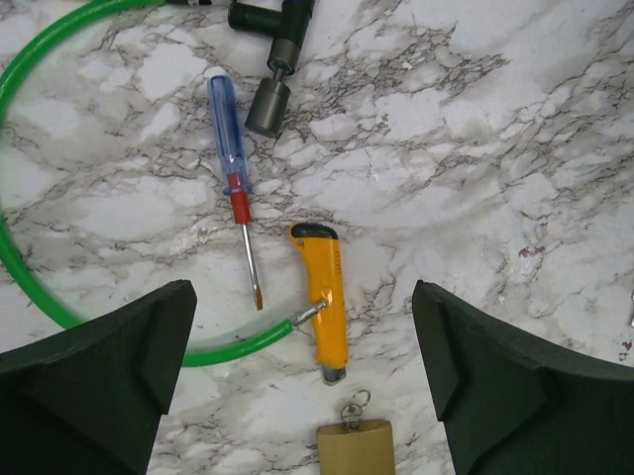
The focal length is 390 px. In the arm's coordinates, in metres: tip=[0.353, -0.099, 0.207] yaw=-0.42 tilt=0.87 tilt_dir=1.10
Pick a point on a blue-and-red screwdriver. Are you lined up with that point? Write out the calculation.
Blue-and-red screwdriver: at (230, 145)
Where the gripper would land if lowered vertically: (299, 263)
Error right in the image ≈ -0.055 m
Error up in the image ≈ 0.096 m
Image right, in the arm's axes = (cos(yaw), sin(yaw)) = (cos(-0.42), sin(-0.42)) = (0.913, -0.408)
Image up, in the arm's axes = (-sin(yaw), cos(yaw)) = (0.408, 0.913)
Move = error right × image right + error up × image up = -0.055 × (0.913, -0.408) + 0.096 × (0.408, 0.913) = (-0.011, 0.110) m
Target = tip + move = (0.353, -0.099) + (-0.011, 0.110) = (0.342, 0.011) m
Distance to move = √((-0.011)² + 0.110²) = 0.111 m
Lined up (within 0.02 m)? 0.111 ≥ 0.02, so no
